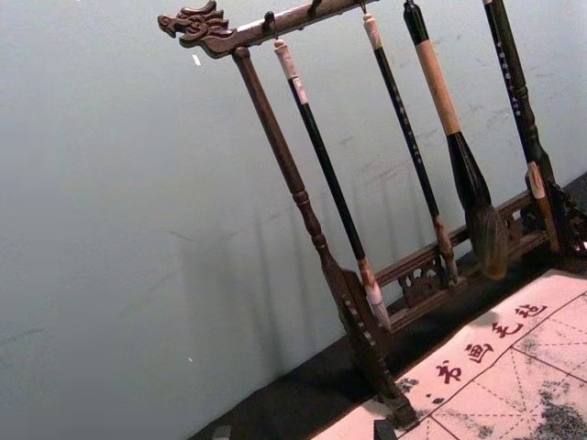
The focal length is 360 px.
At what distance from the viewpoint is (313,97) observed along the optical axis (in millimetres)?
390

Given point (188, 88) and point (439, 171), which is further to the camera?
point (439, 171)

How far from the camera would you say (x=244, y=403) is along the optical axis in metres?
0.29

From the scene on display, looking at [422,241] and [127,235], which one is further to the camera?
[422,241]

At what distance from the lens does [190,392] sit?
15.28 inches

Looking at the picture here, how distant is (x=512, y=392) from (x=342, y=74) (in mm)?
327

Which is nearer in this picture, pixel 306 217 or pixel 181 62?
pixel 306 217

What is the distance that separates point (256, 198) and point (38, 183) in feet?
0.66

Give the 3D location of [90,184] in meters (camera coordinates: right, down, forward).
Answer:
(-0.193, -0.028, 0.338)

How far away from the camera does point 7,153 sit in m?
0.31

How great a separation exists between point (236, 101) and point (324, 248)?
201 mm

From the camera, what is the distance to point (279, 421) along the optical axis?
25.7 cm

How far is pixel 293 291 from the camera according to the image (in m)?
0.41

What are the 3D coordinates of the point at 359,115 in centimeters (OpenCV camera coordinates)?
(7.3, -11.3, 40.9)

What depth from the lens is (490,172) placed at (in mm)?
479

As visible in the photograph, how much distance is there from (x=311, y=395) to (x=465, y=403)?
0.352 feet

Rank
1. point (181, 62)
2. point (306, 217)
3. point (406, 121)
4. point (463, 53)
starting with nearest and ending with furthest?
1. point (306, 217)
2. point (406, 121)
3. point (181, 62)
4. point (463, 53)

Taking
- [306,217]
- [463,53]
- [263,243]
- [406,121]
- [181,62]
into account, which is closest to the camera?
[306,217]

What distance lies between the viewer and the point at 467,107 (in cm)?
45.5

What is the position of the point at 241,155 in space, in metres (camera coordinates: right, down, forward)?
(-0.056, -0.062, 0.378)

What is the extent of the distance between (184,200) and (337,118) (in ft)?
0.61

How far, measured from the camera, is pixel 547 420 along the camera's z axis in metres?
0.19

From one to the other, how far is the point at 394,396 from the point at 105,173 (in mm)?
309
